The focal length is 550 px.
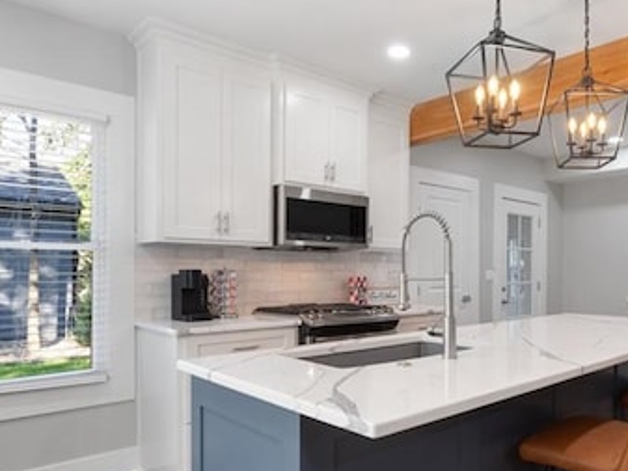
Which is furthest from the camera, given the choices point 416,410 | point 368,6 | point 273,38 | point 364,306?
point 364,306

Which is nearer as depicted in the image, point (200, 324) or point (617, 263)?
point (200, 324)

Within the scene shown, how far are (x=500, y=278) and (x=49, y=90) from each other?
13.9ft

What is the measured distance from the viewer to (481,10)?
2814 millimetres

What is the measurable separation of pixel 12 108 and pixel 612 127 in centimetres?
459

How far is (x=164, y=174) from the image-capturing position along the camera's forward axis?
3.35 m

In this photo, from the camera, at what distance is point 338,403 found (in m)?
1.23

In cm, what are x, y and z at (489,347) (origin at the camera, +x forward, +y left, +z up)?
(198, -67, -43)

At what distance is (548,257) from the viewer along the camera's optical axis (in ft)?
20.5

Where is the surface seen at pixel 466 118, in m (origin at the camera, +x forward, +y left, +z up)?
(3.89, -1.13, 0.85)

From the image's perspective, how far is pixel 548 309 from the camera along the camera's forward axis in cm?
624

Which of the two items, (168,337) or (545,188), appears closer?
(168,337)

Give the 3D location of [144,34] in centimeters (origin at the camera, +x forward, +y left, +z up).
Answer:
(342, 92, 113)

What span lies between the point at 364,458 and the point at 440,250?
3995 millimetres

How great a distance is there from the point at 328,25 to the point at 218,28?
2.09ft

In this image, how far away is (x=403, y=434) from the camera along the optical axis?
60.2 inches

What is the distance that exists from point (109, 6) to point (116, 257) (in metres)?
1.35

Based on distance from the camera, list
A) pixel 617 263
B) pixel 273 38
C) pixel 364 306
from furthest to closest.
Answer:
pixel 617 263, pixel 364 306, pixel 273 38

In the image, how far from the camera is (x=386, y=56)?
354 centimetres

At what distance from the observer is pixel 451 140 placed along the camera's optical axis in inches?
201

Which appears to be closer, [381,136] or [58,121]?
[58,121]

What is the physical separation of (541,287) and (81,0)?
5168 millimetres

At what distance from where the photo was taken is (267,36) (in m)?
3.41
